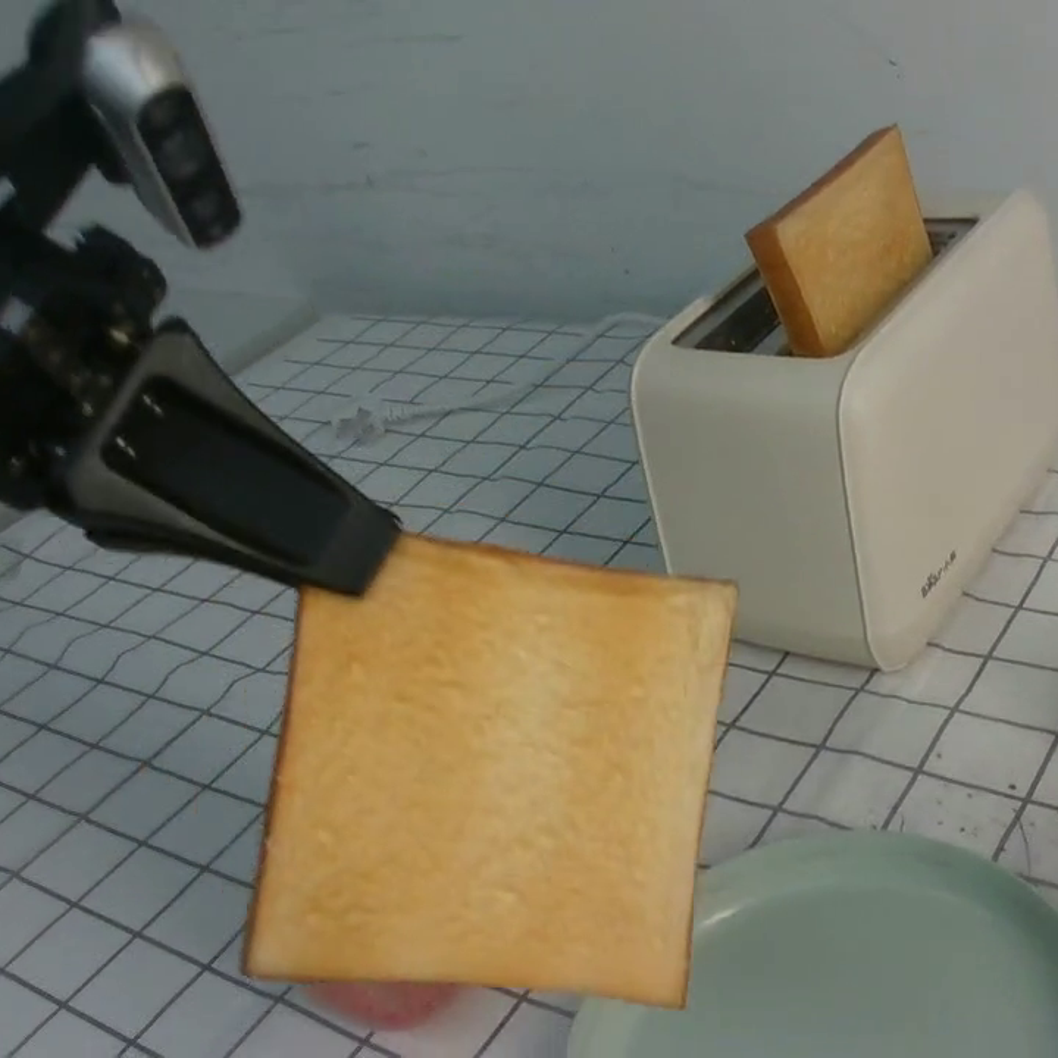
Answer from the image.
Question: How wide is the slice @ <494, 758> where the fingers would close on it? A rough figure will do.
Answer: Maybe 4 inches.

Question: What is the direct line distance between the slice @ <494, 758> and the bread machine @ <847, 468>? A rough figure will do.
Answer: approx 9 inches

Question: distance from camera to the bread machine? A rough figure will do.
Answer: Somewhere near 21 inches.

